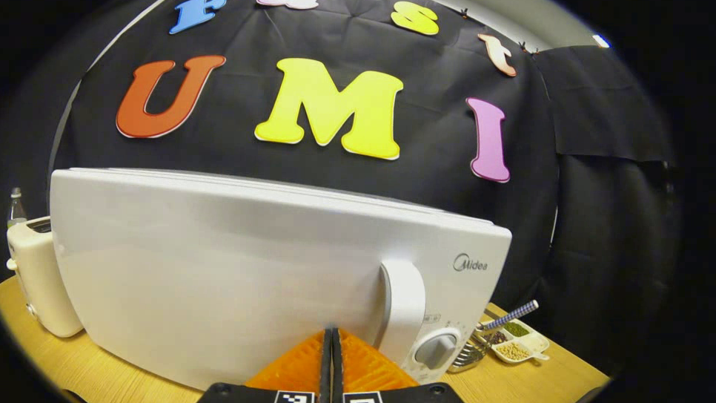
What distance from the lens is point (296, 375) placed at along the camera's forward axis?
75 mm

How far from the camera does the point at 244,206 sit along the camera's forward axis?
10.8 centimetres

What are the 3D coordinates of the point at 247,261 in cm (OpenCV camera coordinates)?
(-5.8, 3.5, 11.0)

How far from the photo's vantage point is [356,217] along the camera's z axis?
4.78 inches

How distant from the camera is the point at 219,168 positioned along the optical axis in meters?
0.448

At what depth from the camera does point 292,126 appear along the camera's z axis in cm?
49.2

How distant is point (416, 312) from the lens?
11.0 centimetres

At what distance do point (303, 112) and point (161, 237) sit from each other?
47.7cm

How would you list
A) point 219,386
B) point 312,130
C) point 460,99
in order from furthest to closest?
point 460,99, point 312,130, point 219,386

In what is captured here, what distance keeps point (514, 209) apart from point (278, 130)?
2.294ft

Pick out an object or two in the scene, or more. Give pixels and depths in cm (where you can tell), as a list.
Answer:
- white toaster [41,280]
- small divided dish [514,339]: 29.1 cm
- bottle [16,202]
- white microwave [222,265]: 10.7 cm
- handle [402,309]: 10.8 cm

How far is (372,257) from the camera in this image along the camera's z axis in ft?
0.412

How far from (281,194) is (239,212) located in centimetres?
2.4

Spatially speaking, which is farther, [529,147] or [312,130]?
[529,147]

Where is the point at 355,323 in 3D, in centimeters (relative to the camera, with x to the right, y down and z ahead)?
(0.0, 8.4, 12.8)

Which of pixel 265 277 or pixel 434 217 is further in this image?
pixel 434 217

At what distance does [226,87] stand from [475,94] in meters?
0.703

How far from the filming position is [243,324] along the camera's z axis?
0.112 metres
